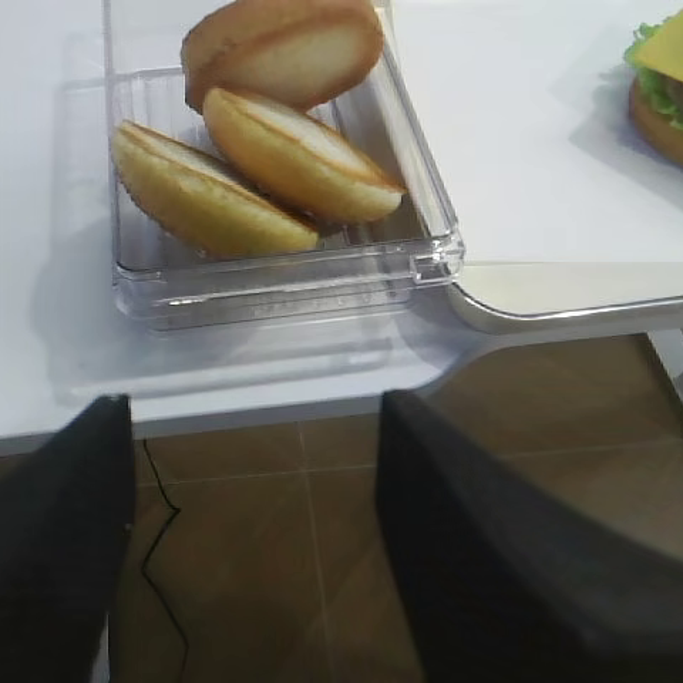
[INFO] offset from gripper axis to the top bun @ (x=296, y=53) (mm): right: 22 / up: 63
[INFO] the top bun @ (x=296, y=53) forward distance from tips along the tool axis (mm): 219
